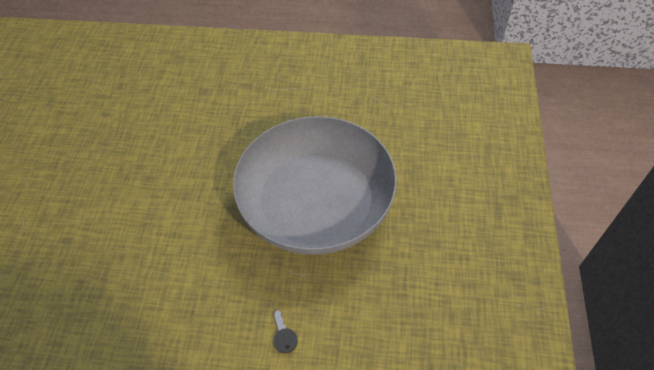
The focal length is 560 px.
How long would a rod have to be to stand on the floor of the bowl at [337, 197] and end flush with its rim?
3.4 centimetres
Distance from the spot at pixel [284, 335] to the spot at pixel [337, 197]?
15.5 centimetres
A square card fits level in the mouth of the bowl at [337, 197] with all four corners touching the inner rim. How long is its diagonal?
16.1 centimetres
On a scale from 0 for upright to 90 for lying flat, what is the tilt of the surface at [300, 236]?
90°
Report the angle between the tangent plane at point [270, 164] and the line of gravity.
54°
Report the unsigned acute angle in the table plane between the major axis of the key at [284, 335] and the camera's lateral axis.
54°
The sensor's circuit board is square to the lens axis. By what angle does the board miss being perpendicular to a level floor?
55°
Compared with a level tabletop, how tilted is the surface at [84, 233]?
0°
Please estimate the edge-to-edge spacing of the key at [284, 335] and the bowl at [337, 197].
5.6 centimetres
